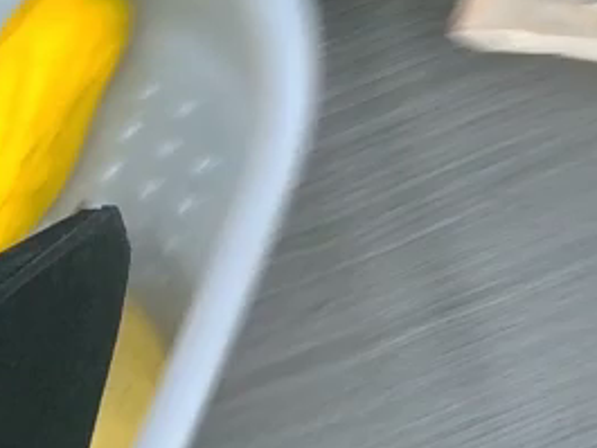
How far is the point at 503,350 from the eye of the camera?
39.8 cm

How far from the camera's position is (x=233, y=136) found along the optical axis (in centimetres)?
41.0

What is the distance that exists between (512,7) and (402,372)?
15.7 cm

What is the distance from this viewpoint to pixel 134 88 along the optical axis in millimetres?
417

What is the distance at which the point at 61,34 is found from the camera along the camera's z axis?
1.249ft

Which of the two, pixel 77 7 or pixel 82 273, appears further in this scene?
pixel 77 7

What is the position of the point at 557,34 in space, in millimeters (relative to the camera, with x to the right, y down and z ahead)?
(90, -66, 326)

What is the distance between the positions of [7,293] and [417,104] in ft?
1.026

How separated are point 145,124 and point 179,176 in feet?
0.087

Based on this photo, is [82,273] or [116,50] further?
[116,50]

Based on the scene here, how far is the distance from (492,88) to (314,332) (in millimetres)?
125

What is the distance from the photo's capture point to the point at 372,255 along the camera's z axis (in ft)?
1.331

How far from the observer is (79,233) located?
0.135 metres

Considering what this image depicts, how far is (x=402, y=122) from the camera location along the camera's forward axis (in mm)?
408

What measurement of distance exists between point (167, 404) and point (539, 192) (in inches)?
7.75

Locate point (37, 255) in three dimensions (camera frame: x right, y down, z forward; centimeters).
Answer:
(-3.1, 0.3, 12.5)

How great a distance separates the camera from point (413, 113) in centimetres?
40.7

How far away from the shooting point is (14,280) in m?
0.115

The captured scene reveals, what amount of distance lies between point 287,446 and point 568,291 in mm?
130

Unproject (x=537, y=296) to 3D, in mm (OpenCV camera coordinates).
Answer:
(99, 29, 398)
